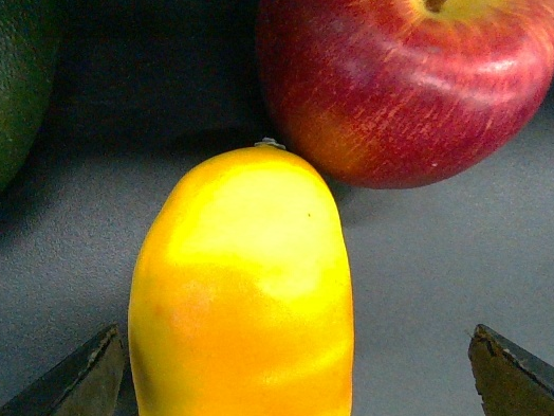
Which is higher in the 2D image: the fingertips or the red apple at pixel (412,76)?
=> In the 2D image, the red apple at pixel (412,76) appears higher than the fingertips.
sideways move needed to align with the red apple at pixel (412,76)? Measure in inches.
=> Close to 0.9 inches right.
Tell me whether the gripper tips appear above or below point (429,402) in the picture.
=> In the picture, the gripper tips are above point (429,402).
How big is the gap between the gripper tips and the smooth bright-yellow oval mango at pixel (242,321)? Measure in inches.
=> Approximately 0.7 inches.
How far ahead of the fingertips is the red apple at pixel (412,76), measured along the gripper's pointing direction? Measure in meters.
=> 0.013 meters or so.
